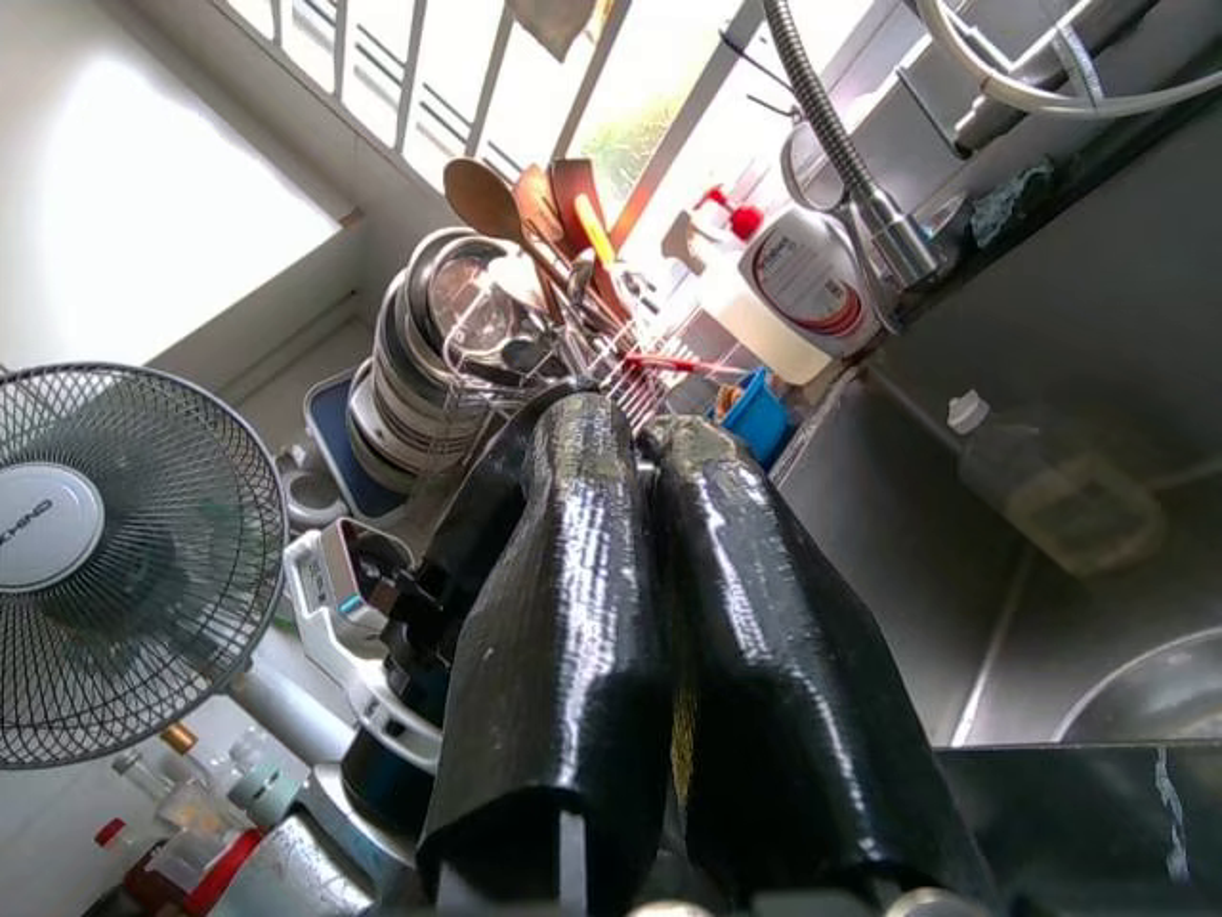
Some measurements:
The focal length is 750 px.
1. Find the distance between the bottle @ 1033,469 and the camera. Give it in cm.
54.7 cm
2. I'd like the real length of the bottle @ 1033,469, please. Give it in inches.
7.2 in
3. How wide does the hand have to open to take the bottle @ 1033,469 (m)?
0.079 m
